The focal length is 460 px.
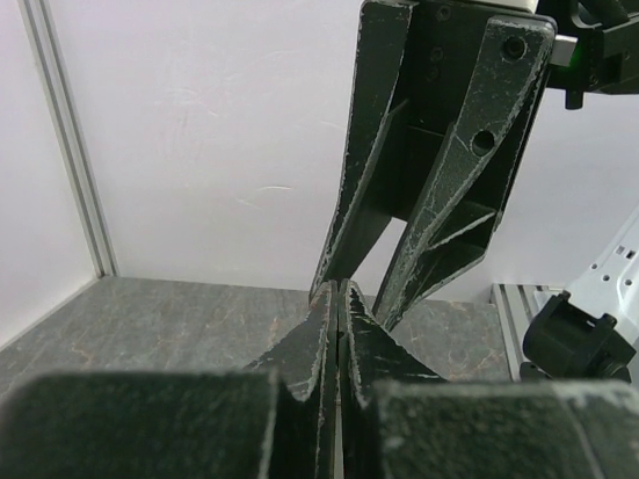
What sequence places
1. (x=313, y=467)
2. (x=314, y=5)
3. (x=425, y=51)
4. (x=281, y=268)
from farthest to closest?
(x=281, y=268)
(x=314, y=5)
(x=425, y=51)
(x=313, y=467)

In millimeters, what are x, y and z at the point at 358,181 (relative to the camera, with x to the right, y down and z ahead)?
(15, -22, 174)

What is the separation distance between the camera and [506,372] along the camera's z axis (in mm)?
562

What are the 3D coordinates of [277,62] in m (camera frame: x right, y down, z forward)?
(-0.062, -0.266, 0.680)

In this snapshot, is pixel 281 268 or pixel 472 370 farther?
pixel 281 268

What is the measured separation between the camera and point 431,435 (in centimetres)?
3.1

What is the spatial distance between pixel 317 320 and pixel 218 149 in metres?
0.69

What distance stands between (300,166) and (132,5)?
34.9 cm

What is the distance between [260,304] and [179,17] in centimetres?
45.6

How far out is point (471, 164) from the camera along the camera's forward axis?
159mm

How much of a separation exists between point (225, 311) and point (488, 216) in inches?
23.55

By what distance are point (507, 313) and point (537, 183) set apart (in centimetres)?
20.3

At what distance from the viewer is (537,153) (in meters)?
0.65

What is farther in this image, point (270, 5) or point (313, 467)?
point (270, 5)

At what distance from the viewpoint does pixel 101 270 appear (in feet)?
2.95

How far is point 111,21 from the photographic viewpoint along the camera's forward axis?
0.71 metres

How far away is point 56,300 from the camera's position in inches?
31.20

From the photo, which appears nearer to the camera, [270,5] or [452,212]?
[452,212]

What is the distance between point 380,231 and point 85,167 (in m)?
0.77

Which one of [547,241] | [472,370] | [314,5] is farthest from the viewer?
[547,241]

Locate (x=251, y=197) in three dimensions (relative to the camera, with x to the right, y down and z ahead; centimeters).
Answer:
(-11.6, -7.1, 78.3)

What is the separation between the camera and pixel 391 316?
0.16 m

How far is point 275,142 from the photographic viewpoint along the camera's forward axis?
2.406ft
